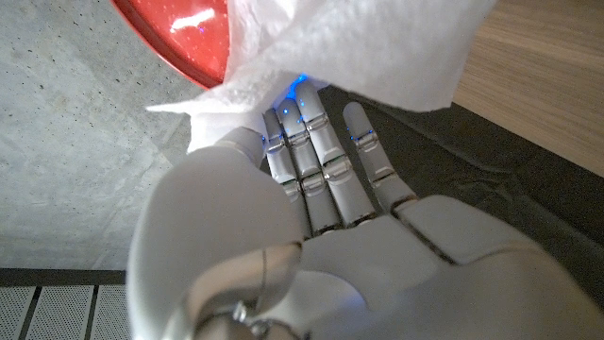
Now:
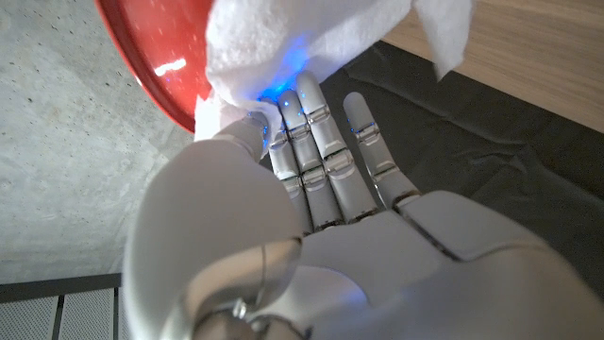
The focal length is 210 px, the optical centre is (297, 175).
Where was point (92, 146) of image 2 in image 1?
[94, 138]
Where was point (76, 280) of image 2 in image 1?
[57, 272]
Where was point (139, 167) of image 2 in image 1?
[137, 164]
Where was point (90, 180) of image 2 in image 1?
[87, 171]
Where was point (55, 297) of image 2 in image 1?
[32, 288]
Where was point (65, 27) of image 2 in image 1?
[86, 24]
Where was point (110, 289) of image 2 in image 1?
[90, 286]
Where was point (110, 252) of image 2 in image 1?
[97, 247]
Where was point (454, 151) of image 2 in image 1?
[443, 175]
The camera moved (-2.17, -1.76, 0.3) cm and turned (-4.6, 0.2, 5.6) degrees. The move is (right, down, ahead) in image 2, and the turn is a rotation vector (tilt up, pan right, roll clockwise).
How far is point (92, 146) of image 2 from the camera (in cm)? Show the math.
In image 1: (94, 138)
Lens distortion: small
Corrected for the turn = (94, 138) rotated by (4.6, -0.2, -5.6) degrees = (86, 141)
Disparity in x = 86 - 92 = -6 px, too small to triangulate
Depth by eye ≈ 75.2 cm
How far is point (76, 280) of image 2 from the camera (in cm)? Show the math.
In image 1: (57, 272)
Lens distortion: small, but non-square pixels can throw off triangulation
Depth by eye ≈ 104.7 cm
